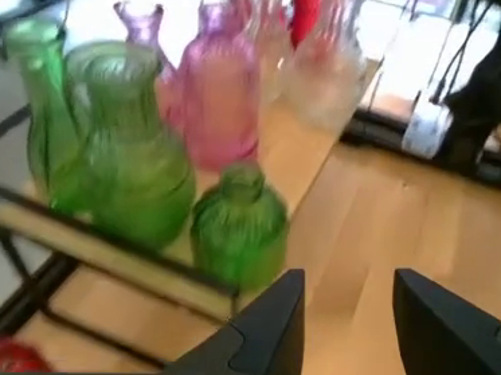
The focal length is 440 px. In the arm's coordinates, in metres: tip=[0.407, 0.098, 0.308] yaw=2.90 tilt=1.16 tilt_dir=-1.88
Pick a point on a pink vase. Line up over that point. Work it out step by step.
Pink vase: pixel (140, 16)
Spot straight below the gripper: below the picture
Gap right in the picture ≈ -0.128 m
Gap up in the picture ≈ 0.260 m
Picture right, in the arm's axes = (cos(yaw), sin(yaw)) = (cos(2.90), sin(2.90)) = (-0.971, 0.239)
Picture up, in the arm's axes = (-sin(yaw), cos(yaw)) = (-0.239, -0.971)
Move = gap right · picture right + gap up · picture up = -0.128 · (-0.971, 0.239) + 0.260 · (-0.239, -0.971) = (0.062, -0.283) m
New position = tip + move = (0.407, 0.098) + (0.062, -0.283) = (0.469, -0.185) m
Length of the move = √(0.062² + (-0.283)²) = 0.290 m
Lined up before moving (within 0.02 m)? 0.290 ≥ 0.02, so no
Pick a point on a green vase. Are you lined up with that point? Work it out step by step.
Green vase: pixel (239, 231)
Spot straight below the gripper: below the picture
Gap right in the picture ≈ -0.036 m
Gap up in the picture ≈ 0.115 m
Picture right, in the arm's axes = (cos(yaw), sin(yaw)) = (cos(2.90), sin(2.90)) = (-0.971, 0.239)
Picture up, in the arm's axes = (-sin(yaw), cos(yaw)) = (-0.239, -0.971)
Move = gap right · picture right + gap up · picture up = -0.036 · (-0.971, 0.239) + 0.115 · (-0.239, -0.971) = (0.007, -0.120) m
New position = tip + move = (0.407, 0.098) + (0.007, -0.120) = (0.414, -0.022) m
Length of the move = √(0.007² + (-0.120)²) = 0.120 m
Lined up (within 0.02 m)? 0.120 ≥ 0.02, so no
